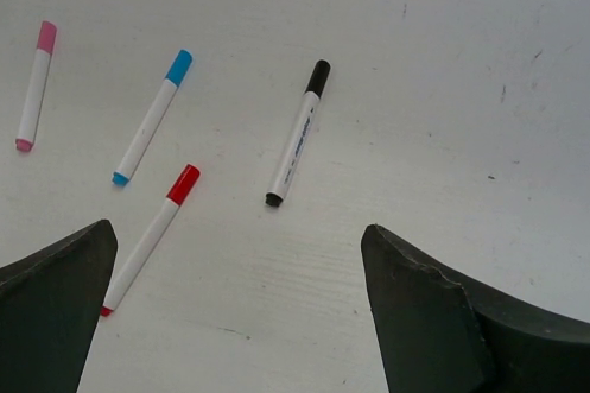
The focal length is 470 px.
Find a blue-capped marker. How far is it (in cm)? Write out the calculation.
Pixel: (131, 159)
Edges: (117, 185), (188, 52)
Size in pixels = sqrt((188 - 117)^2 + (185 - 52)^2) = 151 px
Actual size: about 12.4 cm
Depth = focal length * actual size / size in pixels = 470 * 12.4 / 151 = 38.6 cm
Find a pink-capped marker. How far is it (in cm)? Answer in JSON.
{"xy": [27, 126], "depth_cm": 38.4}
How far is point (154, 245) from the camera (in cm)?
33.7
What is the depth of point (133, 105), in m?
0.380
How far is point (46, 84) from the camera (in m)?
0.397
